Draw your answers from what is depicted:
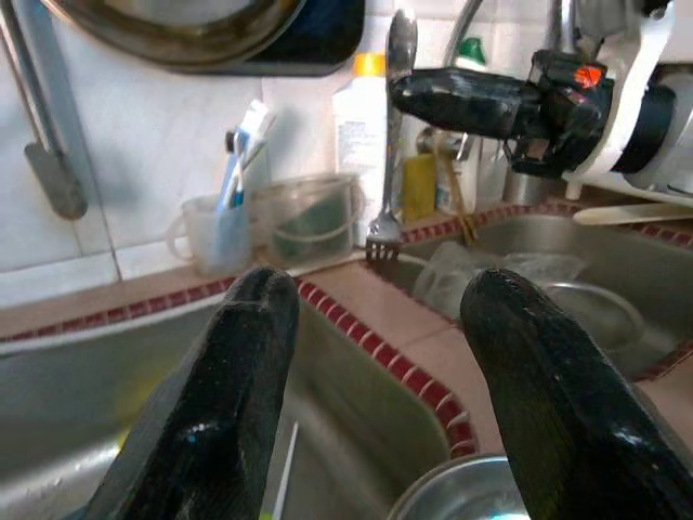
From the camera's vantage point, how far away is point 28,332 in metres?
0.394

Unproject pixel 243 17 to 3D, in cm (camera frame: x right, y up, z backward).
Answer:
(-9.6, 22.1, -39.4)

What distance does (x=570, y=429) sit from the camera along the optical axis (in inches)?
2.38

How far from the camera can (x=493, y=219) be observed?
2.258 ft

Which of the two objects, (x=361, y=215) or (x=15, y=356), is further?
(x=361, y=215)

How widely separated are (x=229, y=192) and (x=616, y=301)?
1.800 ft

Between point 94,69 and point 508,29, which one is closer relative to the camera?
point 94,69

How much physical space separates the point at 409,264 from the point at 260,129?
0.841 ft

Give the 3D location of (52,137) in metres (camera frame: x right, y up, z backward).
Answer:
(-0.264, 0.109, -0.384)

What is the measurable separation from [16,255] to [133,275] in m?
0.109

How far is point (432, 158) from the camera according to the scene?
0.650 metres

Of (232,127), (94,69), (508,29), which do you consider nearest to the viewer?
(94,69)

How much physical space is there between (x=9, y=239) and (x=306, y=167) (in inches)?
13.01

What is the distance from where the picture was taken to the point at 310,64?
497 millimetres

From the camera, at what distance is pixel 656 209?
62.2cm

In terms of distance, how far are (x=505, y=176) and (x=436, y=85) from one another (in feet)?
1.689

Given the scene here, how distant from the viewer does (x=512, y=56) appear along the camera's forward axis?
0.693 metres

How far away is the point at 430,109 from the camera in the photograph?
242 mm

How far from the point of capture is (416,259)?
1.902 ft

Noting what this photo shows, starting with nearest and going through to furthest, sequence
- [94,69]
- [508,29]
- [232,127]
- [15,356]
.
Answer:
[15,356] < [94,69] < [232,127] < [508,29]

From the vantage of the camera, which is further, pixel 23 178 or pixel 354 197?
pixel 354 197

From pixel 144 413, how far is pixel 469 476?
0.206m

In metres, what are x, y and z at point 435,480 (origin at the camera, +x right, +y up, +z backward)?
(0.044, -0.112, -0.217)
